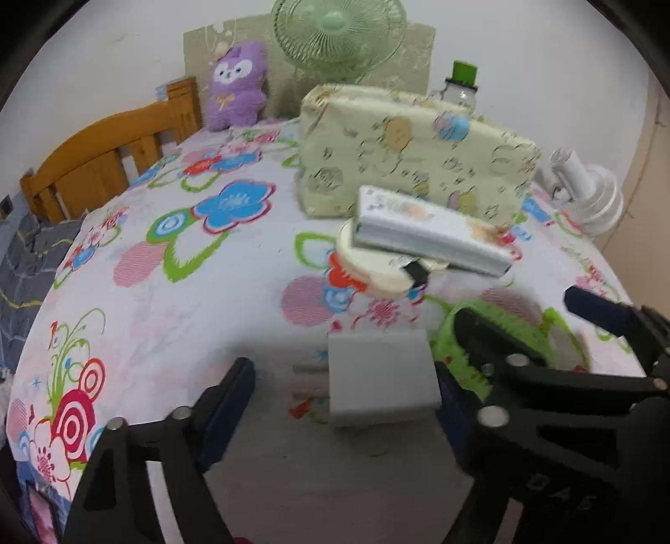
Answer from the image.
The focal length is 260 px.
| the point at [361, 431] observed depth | 10.5 centimeters |
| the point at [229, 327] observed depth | 13.8 centimeters |
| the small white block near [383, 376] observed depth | 9.7 centimeters |
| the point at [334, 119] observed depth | 13.6 centimeters |
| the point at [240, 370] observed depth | 9.3 centimeters |
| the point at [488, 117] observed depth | 49.6 centimeters |
